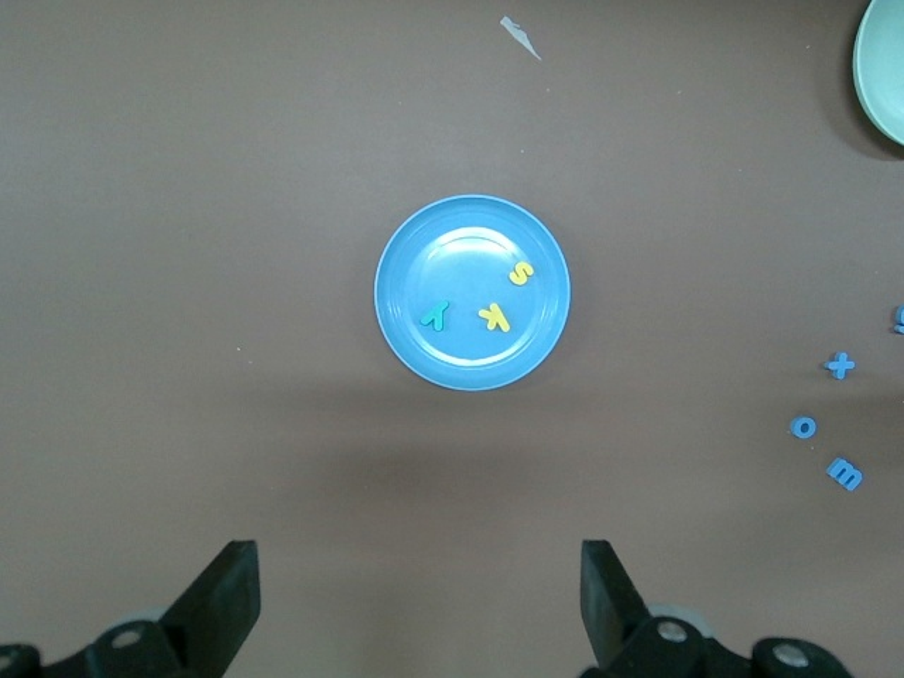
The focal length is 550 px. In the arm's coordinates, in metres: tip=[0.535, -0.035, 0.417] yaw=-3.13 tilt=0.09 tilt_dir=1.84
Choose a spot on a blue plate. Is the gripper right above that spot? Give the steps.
Blue plate: at (472, 288)
Going straight down, the gripper lands at: (437, 336)
Error right in the image ~ 0.038 m
Error up in the image ~ 0.049 m
Image right, in the arm's axes = (cos(yaw), sin(yaw)) = (cos(-3.13), sin(-3.13)) = (-1.000, -0.012)
Image up, in the arm's axes = (-sin(yaw), cos(yaw)) = (0.012, -1.000)
Move = error right * image right + error up * image up = 0.038 * (-1.000, -0.012) + 0.049 * (0.012, -1.000) = (-0.037, -0.049) m
Goal = tip + move = (0.535, -0.035) + (-0.037, -0.049) = (0.498, -0.084) m
Length of the move = sqrt((-0.037)**2 + (-0.049)**2) = 0.061 m
Lined up (within 0.02 m)? 0.061 >= 0.02, so no
